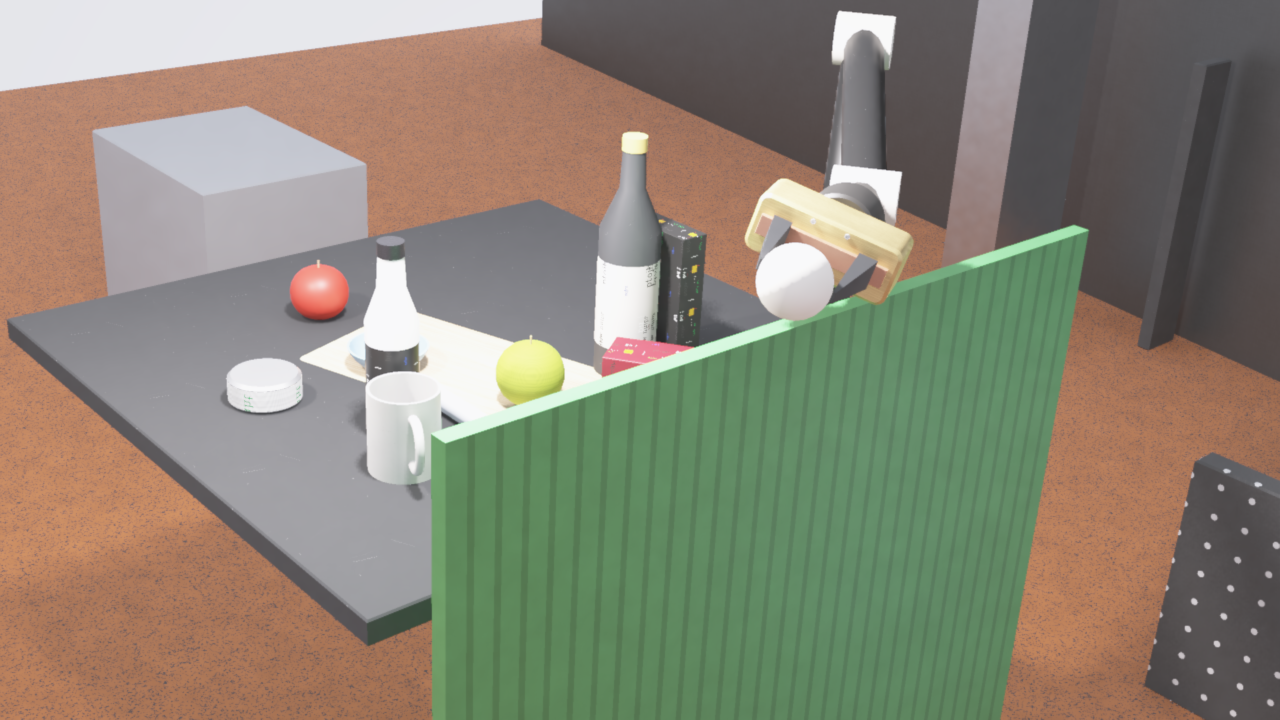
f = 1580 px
From the lens, the ball located at 795,281 is about 1.32 metres away.
The can located at 264,386 is at a depth of 1.80 metres.
The camera is separated from the mug located at 402,426 by 1.65 metres.
Measured from the camera, the bottle located at 628,257 is 1.87 metres away.
The distance between the lens and the spot at pixel 1237,422 is 3.90 metres.
Comparing the spot at pixel 476,594 and the spot at pixel 691,229, the more distant object is the spot at pixel 691,229.
